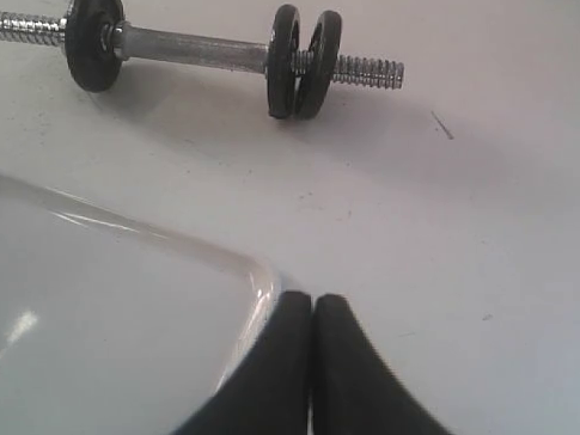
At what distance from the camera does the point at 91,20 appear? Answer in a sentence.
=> The camera depth at the point at 91,20 is 18.4 inches.
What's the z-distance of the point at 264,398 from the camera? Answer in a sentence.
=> From the lens, the point at 264,398 is about 3.1 inches away.
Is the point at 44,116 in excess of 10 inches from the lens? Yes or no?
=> Yes
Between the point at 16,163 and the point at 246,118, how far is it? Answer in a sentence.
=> The distance separating the point at 246,118 and the point at 16,163 is roughly 7.6 inches.
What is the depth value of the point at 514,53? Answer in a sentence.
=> The point at 514,53 lies at roughly 23.8 inches from the camera.
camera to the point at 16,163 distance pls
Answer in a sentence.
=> Relative to the camera, the point at 16,163 sits at a depth of 19.3 inches.
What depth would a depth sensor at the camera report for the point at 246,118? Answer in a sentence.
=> The range from the camera to the point at 246,118 is 21.0 inches.
